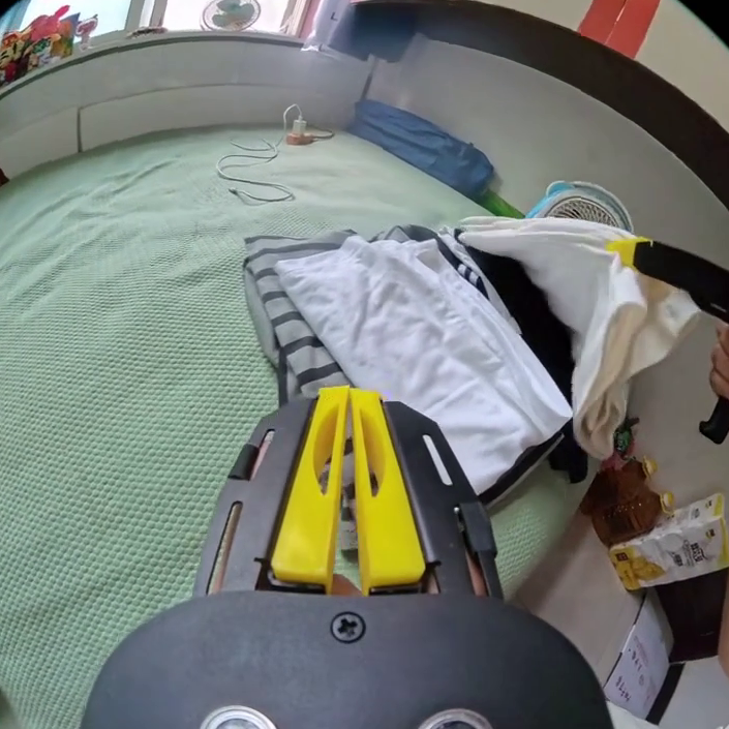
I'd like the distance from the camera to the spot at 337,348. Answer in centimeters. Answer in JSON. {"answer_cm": 33.4}
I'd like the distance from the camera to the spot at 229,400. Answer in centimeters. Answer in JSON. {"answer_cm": 31.2}
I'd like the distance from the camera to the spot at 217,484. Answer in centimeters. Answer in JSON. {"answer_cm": 25.5}
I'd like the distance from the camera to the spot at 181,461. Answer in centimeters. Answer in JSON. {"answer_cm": 25.6}
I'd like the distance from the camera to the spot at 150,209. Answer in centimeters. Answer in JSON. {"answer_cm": 52.7}
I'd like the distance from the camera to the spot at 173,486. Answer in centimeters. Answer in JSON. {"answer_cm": 23.9}
